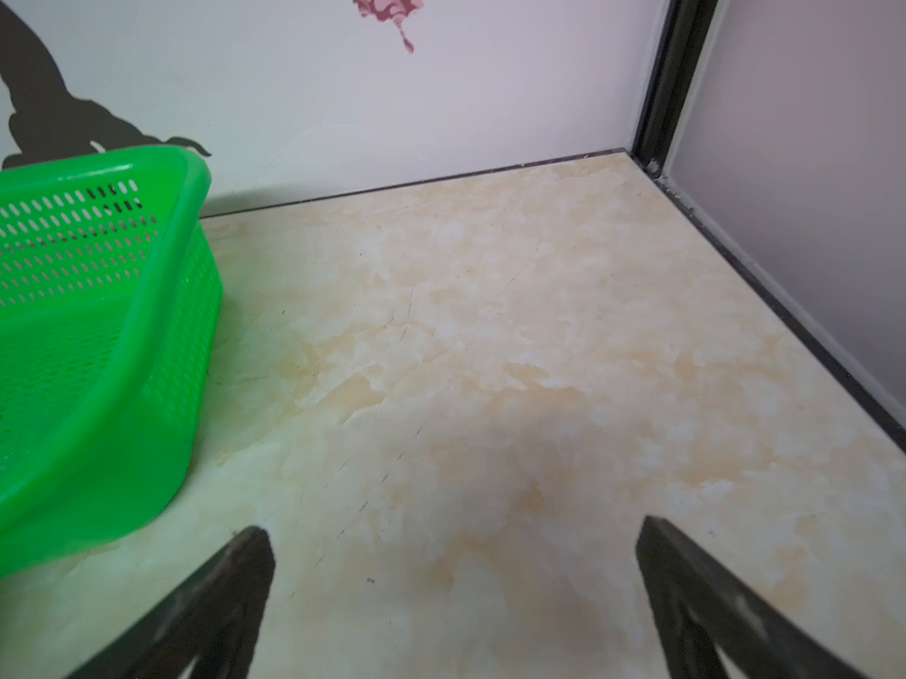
What is the distance between the camera and the green basket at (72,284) (mm)? -> It's roughly 310 mm from the lens.
Tell me the sideways offset of the green basket relative to the end effector. (in mm) -> 314 mm to the left to line up with the green basket.
